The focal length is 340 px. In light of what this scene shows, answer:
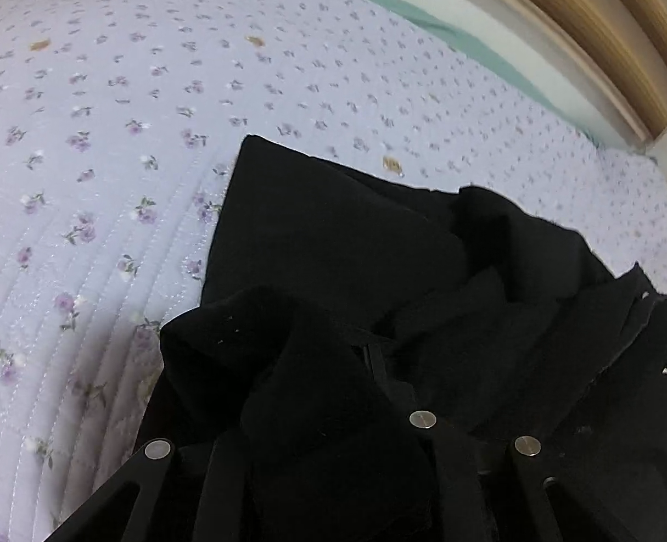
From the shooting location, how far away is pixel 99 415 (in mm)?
99

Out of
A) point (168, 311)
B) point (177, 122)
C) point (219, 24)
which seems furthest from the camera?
point (219, 24)

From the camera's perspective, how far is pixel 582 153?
1.794ft

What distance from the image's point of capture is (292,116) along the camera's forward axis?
0.246 metres

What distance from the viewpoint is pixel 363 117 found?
0.293m

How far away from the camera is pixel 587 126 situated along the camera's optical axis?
65.3cm

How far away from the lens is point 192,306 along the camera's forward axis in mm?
139

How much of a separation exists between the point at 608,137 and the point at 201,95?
1.001m

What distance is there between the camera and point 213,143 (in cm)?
19.6

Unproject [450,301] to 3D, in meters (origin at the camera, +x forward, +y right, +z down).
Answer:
(0.170, 0.061, 0.016)

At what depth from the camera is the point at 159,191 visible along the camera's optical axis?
0.528ft

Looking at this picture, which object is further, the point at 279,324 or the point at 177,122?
the point at 177,122

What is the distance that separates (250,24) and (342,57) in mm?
117

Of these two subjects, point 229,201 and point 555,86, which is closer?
point 229,201

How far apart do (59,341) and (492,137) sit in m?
0.505

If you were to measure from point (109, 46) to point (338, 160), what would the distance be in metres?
0.232

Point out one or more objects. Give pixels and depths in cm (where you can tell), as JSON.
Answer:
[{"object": "black jacket", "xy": [375, 242]}, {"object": "lilac floral quilt", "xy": [74, 140], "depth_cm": 14.6}]

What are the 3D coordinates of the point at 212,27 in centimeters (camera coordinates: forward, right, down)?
(26.6, -12.7, -24.9)
